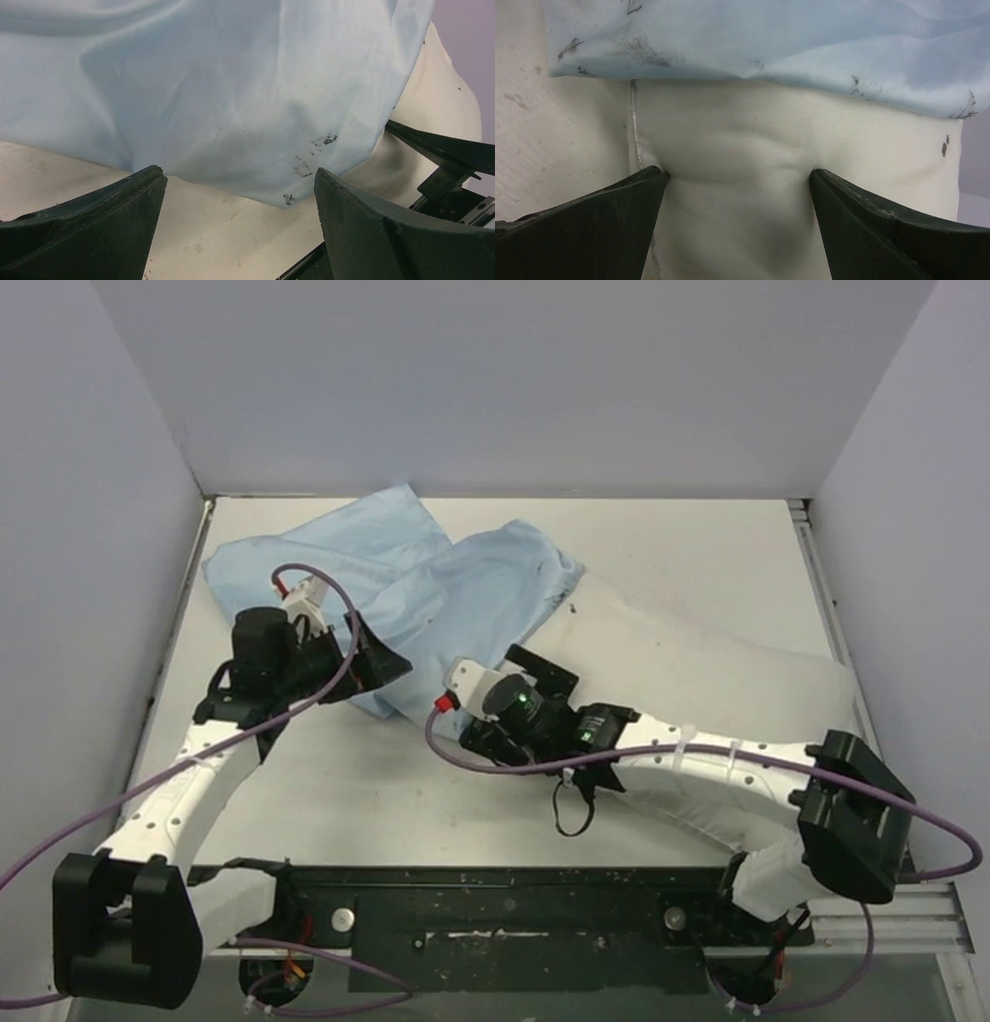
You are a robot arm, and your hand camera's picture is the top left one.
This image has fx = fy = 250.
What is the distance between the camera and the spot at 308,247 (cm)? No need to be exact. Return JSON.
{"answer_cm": 44}
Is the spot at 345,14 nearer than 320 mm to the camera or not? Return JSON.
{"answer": true}
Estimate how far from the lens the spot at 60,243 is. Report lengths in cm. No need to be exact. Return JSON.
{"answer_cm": 7}
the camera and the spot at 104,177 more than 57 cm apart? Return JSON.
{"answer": false}
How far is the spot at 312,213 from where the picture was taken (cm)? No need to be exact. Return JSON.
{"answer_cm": 45}
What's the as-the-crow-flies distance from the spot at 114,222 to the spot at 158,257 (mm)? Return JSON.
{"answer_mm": 200}
